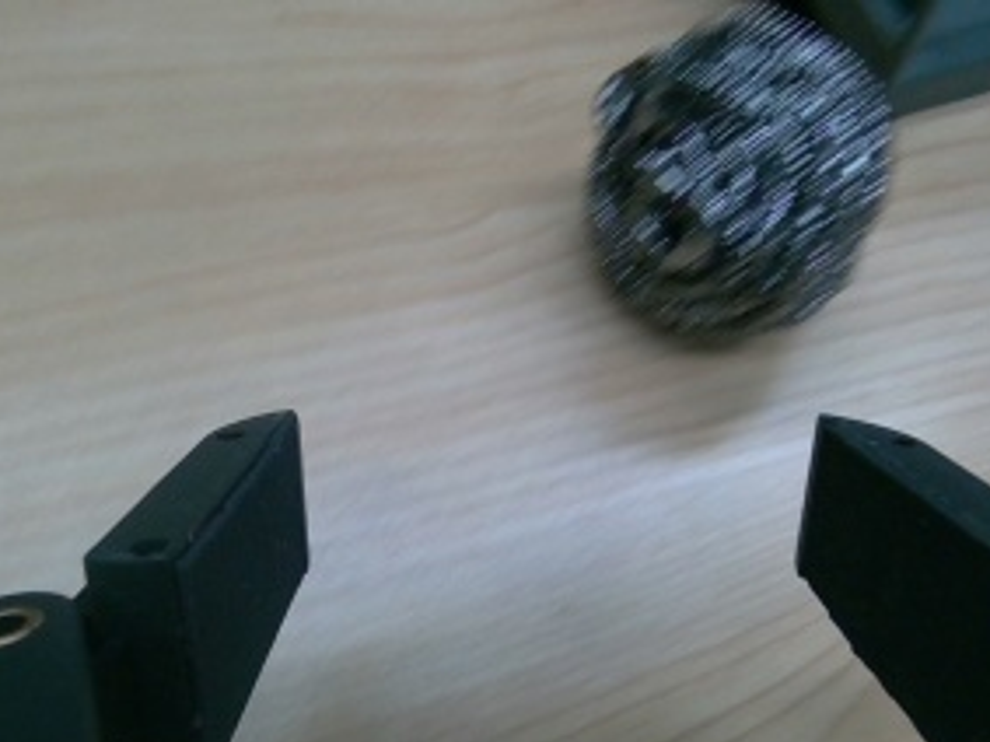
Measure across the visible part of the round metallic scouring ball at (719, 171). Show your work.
Actual size ~ 5.2 cm
Edge pixels: (592, 171), (886, 171)
Size in pixels = 886 - 592 = 294 px
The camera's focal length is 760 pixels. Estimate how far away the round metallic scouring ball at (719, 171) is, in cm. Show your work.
Depth = focal length * actual size / size in pixels = 760 * 5.2 / 294 = 13.4 cm
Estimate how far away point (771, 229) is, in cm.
13.0
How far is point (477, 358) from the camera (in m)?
0.158
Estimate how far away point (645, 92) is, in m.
0.136
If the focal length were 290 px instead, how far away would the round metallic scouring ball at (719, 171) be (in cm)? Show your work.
Depth = focal length * actual size / size in pixels = 290 * 5.2 / 294 = 5.1 cm
